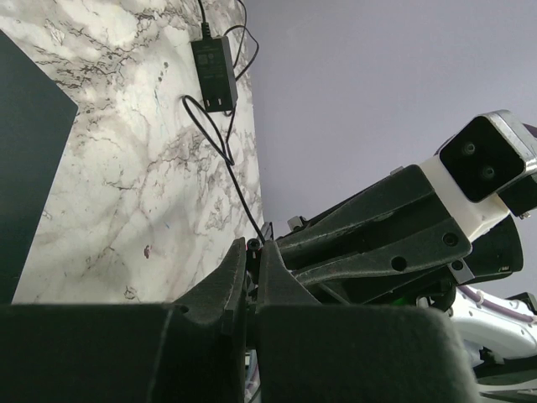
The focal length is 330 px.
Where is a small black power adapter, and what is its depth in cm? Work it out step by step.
Location: (211, 52)
Edge pixels: (197, 72), (233, 65)
Size in pixels = sqrt((233 - 197)**2 + (72 - 65)**2) = 37 px
True size ~ 4.1 cm
Depth = focal length * true size / size in pixels = 330 * 4.1 / 37 = 36.6 cm
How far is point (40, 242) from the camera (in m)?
0.146
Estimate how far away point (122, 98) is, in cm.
21.3
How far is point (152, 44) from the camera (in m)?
0.253
